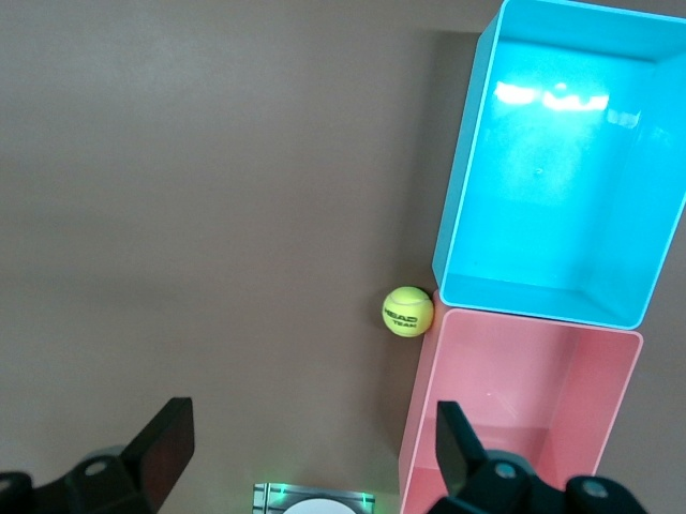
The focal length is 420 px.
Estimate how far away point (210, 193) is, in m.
0.542
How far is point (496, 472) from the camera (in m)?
0.104
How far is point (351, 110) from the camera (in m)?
0.513
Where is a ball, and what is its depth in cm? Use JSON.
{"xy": [408, 307], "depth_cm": 53.4}
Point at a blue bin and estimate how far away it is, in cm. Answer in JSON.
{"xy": [563, 208], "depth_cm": 54.5}
